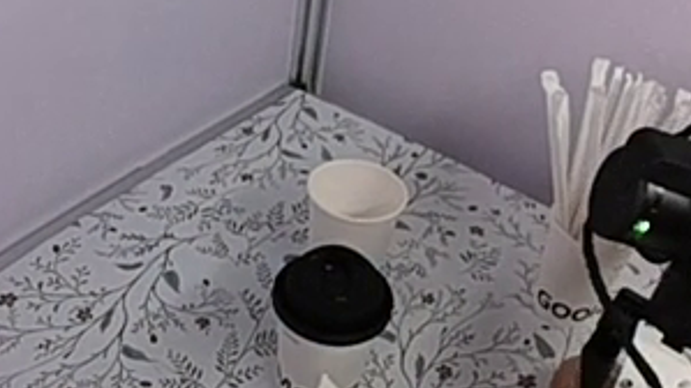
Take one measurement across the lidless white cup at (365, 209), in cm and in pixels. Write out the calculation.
Physical size ≈ 8.2 cm
Edges: (308, 194), (397, 218)
Size in pixels = √((397 - 308)² + (218 - 194)²) = 92 px
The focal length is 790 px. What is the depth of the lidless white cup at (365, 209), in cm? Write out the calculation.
Distance = focal length · physical size / size in pixels = 790 · 8.2 / 92 = 70.4 cm
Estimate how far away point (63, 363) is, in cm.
62.2
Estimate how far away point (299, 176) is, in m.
0.875
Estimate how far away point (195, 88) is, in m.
0.892
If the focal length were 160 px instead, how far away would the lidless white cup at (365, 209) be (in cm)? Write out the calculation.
Distance = focal length · physical size / size in pixels = 160 · 8.2 / 92 = 14.3 cm
